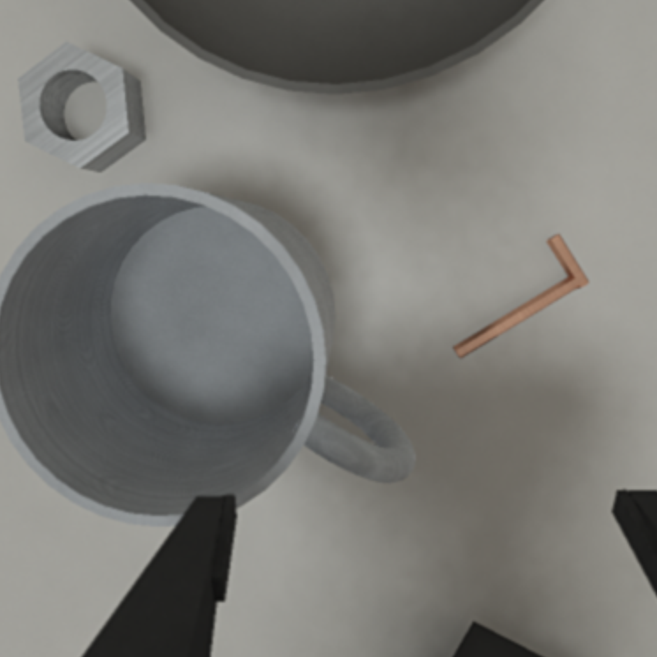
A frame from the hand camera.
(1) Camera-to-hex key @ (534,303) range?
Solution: The camera is 246 mm from the hex key @ (534,303).
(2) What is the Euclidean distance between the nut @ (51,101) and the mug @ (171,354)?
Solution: Approximately 105 mm.
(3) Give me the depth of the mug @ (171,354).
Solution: Close to 255 mm.
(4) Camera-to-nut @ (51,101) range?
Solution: About 235 mm from the camera.
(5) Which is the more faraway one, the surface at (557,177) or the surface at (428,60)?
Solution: That would be the surface at (557,177).
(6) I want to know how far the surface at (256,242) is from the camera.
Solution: It's about 247 mm away.
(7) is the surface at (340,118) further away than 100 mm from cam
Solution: yes
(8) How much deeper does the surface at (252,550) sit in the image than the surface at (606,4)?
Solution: Roughly 37 mm.
